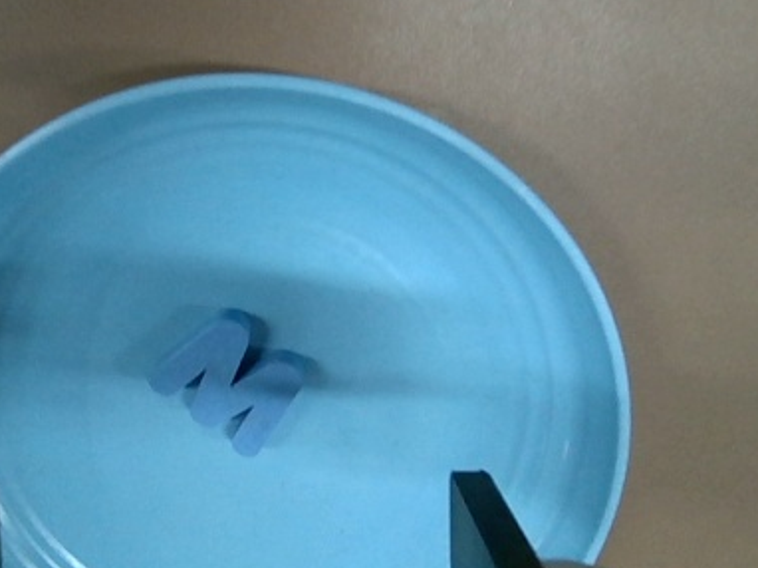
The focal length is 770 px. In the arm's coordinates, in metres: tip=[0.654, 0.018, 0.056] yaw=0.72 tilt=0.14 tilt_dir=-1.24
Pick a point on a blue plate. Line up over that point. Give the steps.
Blue plate: pixel (32, 241)
Going straight down, the gripper lands at: (244, 375)
Gap right in the picture: about -0.056 m
Gap up in the picture: about 0.039 m
Picture right, in the arm's axes = (cos(yaw), sin(yaw)) = (cos(0.72), sin(0.72)) = (0.752, 0.659)
Picture up, in the arm's axes = (-sin(yaw), cos(yaw)) = (-0.659, 0.752)
Move = gap right * picture right + gap up * picture up = -0.056 * (0.752, 0.659) + 0.039 * (-0.659, 0.752) = (-0.068, -0.008) m
Goal = tip + move = (0.654, 0.018) + (-0.068, -0.008) = (0.586, 0.010) m
Length of the move = sqrt((-0.068)^2 + (-0.008)^2) = 0.068 m
Lined up already (within 0.02 m)? 0.068 >= 0.02, so no
